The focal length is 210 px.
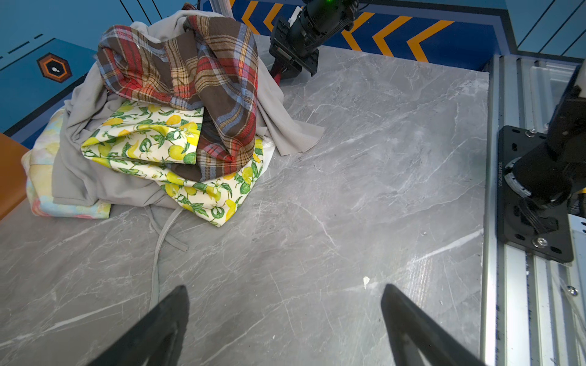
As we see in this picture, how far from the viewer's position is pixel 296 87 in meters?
0.46

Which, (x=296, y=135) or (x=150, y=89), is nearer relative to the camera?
(x=150, y=89)

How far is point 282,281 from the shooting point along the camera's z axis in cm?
26.8

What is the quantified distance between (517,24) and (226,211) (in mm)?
636

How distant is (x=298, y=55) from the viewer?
379 millimetres

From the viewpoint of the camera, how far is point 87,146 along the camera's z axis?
0.842 ft

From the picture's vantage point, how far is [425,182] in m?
0.32

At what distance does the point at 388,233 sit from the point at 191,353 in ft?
0.93

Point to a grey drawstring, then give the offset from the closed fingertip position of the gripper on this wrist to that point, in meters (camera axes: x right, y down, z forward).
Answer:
(159, 241), offset (-0.183, 0.033, 0.202)

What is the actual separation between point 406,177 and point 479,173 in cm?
10.7

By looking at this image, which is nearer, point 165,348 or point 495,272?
point 165,348

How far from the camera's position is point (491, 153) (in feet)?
1.07

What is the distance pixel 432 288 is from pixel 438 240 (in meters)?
0.06

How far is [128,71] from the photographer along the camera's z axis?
0.875ft

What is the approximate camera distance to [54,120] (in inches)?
13.27

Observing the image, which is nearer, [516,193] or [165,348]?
[165,348]

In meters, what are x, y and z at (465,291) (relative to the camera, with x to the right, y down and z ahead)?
(0.212, 0.124, 0.242)

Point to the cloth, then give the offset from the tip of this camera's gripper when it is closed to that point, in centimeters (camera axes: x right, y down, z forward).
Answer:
[270,105], offset (-2.5, -16.6, 24.9)

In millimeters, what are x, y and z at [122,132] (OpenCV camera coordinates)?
(-200, -53, 251)
